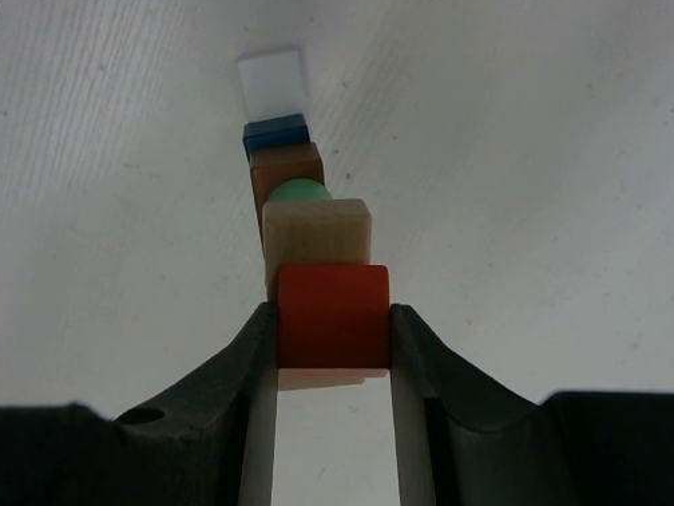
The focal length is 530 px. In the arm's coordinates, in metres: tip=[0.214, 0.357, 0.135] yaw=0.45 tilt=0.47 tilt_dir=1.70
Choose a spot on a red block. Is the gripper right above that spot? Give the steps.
Red block: pixel (332, 313)
Spot straight below the gripper: (340, 300)
Error right in the picture ≈ -0.004 m
Error up in the picture ≈ 0.003 m
Picture right, in the arm's axes = (cos(yaw), sin(yaw)) = (cos(0.45), sin(0.45)) = (0.900, 0.435)
Picture up, in the arm's axes = (-sin(yaw), cos(yaw)) = (-0.435, 0.900)
Move = error right * picture right + error up * picture up = -0.004 * (0.900, 0.435) + 0.003 * (-0.435, 0.900) = (-0.005, 0.001) m
Goal = tip + move = (0.214, 0.357) + (-0.005, 0.001) = (0.209, 0.358) m
Length of the move = sqrt((-0.005)^2 + 0.001^2) = 0.005 m
Lined up (within 0.02 m)? 0.005 < 0.02, so yes
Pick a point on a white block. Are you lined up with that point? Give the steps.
White block: pixel (273, 78)
Spot straight below the gripper: (340, 300)
Error right in the picture ≈ -0.013 m
Error up in the picture ≈ 0.041 m
Picture right, in the arm's axes = (cos(yaw), sin(yaw)) = (cos(0.45), sin(0.45)) = (0.900, 0.435)
Picture up, in the arm's axes = (-sin(yaw), cos(yaw)) = (-0.435, 0.900)
Move = error right * picture right + error up * picture up = -0.013 * (0.900, 0.435) + 0.041 * (-0.435, 0.900) = (-0.030, 0.031) m
Goal = tip + move = (0.214, 0.357) + (-0.030, 0.031) = (0.184, 0.388) m
Length of the move = sqrt((-0.030)^2 + 0.031^2) = 0.043 m
Lined up (within 0.02 m)? 0.043 >= 0.02, so no
